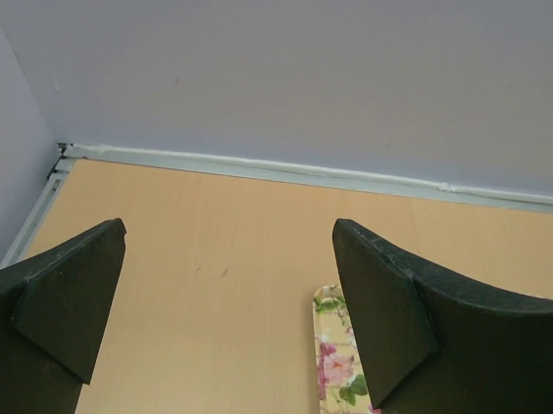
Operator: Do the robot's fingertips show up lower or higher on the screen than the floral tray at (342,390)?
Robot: Higher
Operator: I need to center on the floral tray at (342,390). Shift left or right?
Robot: Right
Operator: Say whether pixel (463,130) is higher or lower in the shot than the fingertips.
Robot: Higher
